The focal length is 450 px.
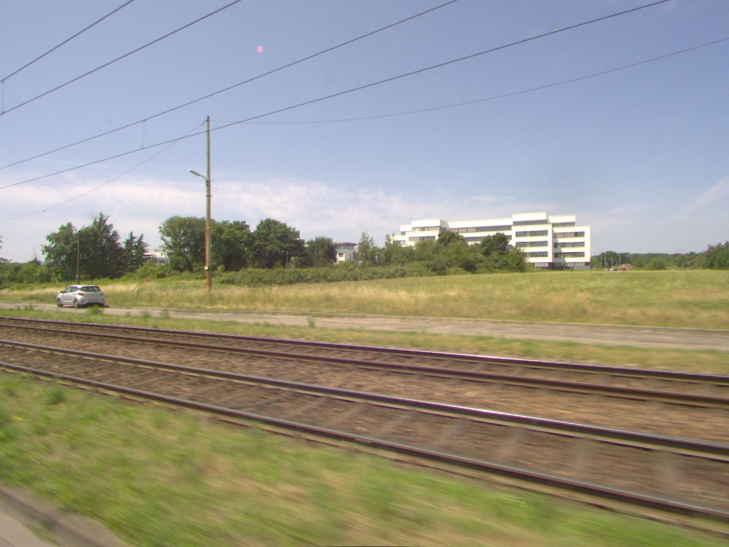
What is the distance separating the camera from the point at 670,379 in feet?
24.2

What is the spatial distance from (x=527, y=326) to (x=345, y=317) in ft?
25.7

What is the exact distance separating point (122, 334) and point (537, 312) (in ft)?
46.9

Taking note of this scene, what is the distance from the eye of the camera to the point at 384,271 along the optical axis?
7140cm

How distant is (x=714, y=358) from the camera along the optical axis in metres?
8.23

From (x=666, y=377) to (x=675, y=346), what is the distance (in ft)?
13.3

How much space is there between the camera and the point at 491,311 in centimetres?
1759

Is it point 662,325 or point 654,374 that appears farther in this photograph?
point 662,325

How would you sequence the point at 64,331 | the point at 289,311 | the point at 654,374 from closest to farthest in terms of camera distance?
the point at 654,374 < the point at 64,331 < the point at 289,311

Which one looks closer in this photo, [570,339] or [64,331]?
[570,339]

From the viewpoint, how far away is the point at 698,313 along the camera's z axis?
14.4 metres

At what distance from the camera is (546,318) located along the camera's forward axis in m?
16.4

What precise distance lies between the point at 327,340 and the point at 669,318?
36.9ft

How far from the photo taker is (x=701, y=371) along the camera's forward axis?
7.82 meters

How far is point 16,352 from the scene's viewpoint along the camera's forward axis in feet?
37.1

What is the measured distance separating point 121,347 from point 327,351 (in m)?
5.28

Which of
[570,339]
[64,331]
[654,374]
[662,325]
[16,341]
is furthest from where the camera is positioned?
[64,331]

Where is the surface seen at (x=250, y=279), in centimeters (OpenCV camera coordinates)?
(-1244, 59, 4893)

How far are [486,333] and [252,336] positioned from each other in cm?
676

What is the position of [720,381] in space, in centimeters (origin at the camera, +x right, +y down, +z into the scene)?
(566, 165, 704)

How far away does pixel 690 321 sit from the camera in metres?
14.1

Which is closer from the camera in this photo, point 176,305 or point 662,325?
point 662,325

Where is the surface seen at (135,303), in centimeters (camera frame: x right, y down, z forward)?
(-1503, 189, 2951)
